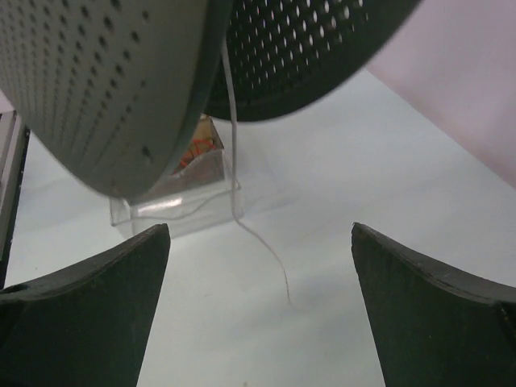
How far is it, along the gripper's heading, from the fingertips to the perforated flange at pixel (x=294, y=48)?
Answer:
around 1.7 centimeters
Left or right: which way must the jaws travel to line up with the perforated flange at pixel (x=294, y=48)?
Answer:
right
